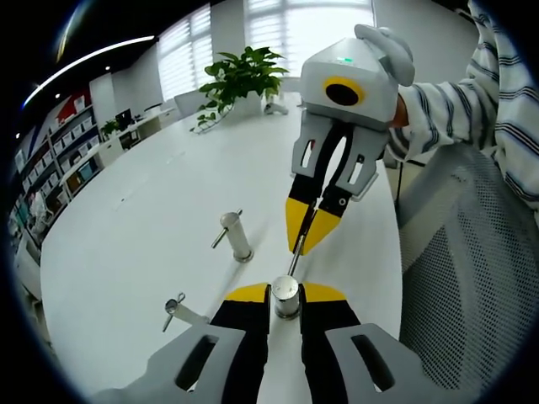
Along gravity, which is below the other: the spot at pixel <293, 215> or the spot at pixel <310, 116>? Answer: the spot at pixel <293, 215>
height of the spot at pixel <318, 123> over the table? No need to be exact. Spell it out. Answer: fourteen centimetres
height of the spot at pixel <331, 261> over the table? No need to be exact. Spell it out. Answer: zero centimetres
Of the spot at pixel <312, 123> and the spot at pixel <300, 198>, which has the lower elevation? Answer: the spot at pixel <300, 198>
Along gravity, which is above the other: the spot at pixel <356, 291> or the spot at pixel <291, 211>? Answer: the spot at pixel <291, 211>
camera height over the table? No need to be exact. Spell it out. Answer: nineteen centimetres
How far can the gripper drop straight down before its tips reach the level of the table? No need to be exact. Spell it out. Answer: seven centimetres
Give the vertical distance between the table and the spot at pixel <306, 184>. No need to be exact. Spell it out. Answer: ten centimetres
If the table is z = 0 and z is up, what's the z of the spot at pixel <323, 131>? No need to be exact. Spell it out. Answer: fourteen centimetres
